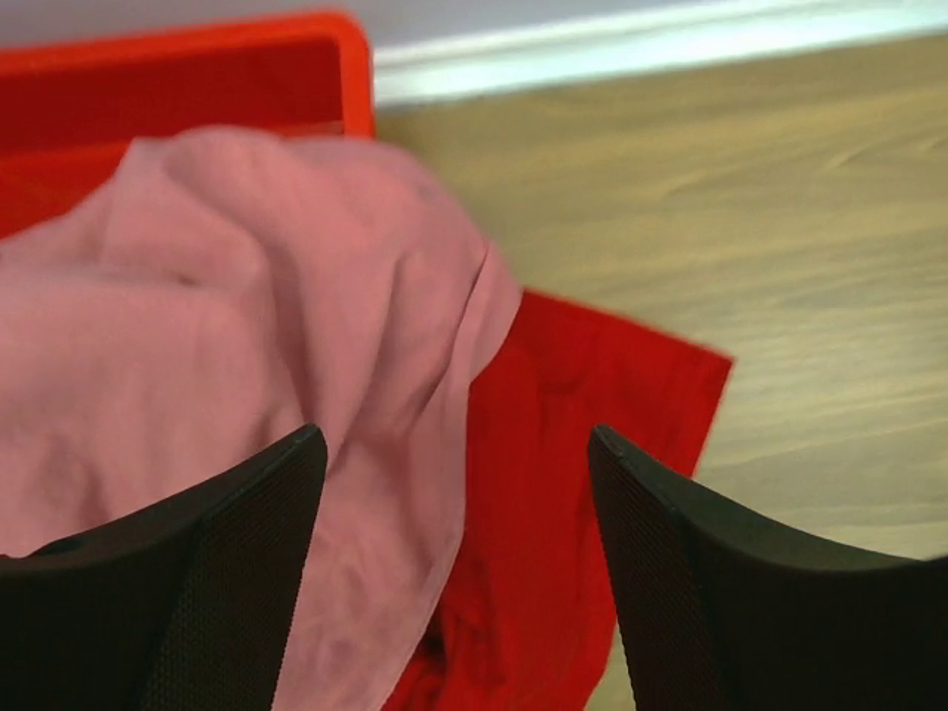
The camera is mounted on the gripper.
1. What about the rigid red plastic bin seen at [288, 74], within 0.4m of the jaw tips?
yes
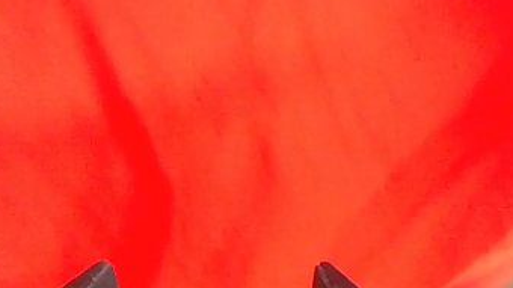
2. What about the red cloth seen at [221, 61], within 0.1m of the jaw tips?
no
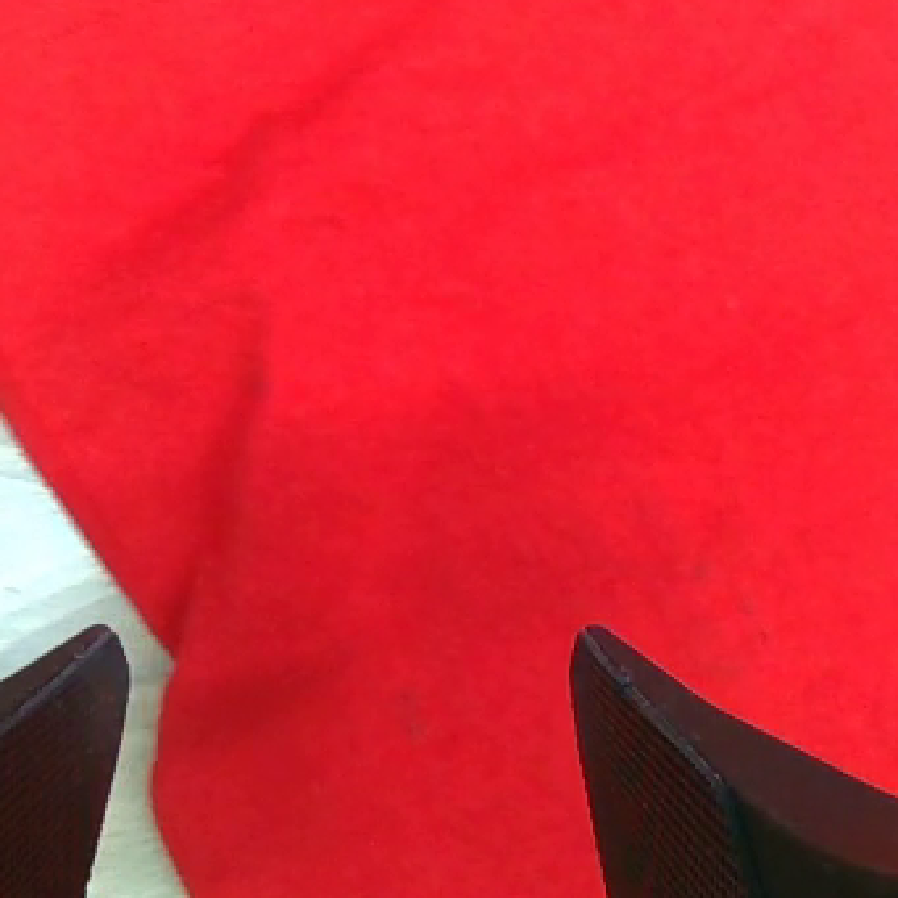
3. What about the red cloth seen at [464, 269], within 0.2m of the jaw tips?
yes
